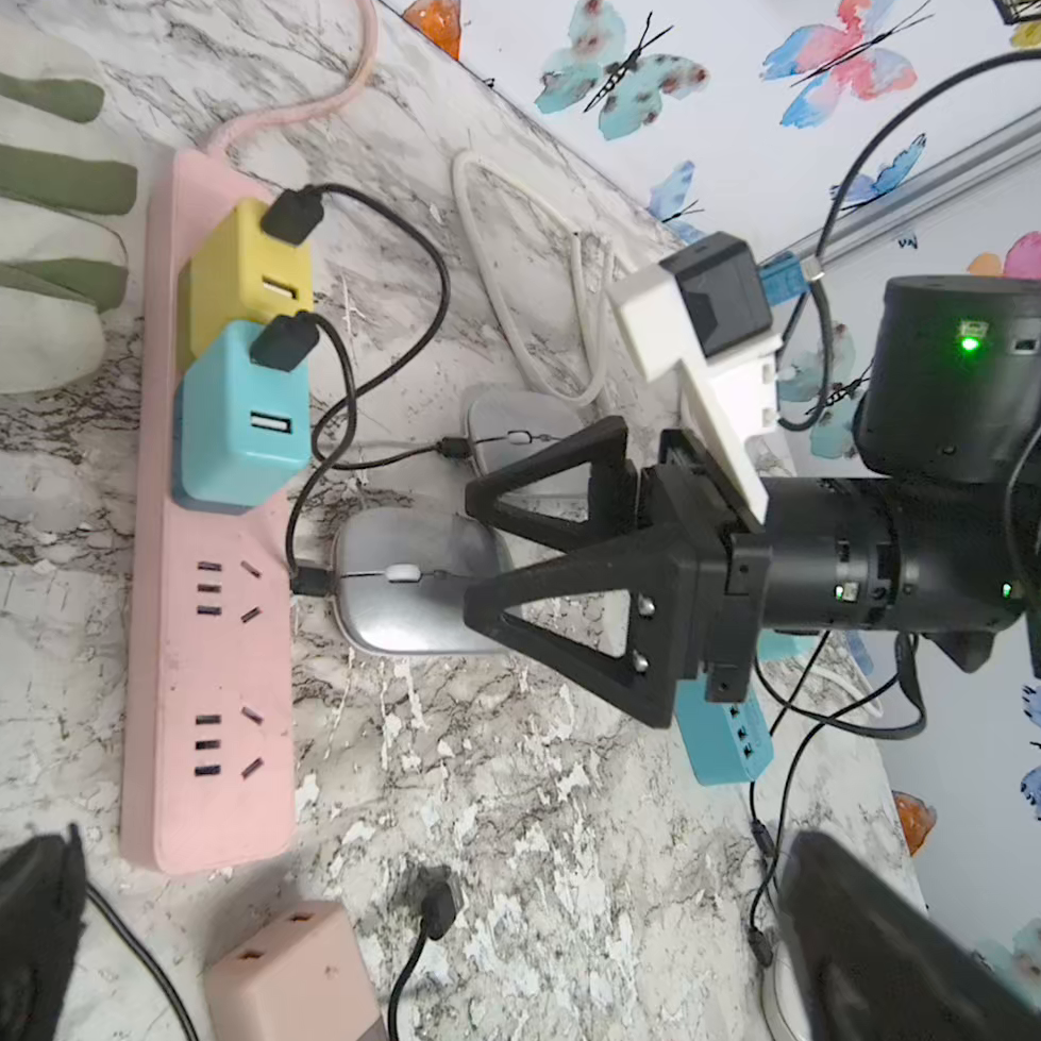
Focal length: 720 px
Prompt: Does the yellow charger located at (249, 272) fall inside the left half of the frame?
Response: Yes.

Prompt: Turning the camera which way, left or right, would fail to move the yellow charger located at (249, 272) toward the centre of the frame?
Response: Right.

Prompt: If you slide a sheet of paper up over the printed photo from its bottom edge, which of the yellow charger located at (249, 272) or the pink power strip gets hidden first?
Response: The pink power strip.

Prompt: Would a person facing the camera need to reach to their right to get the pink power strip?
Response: Yes.

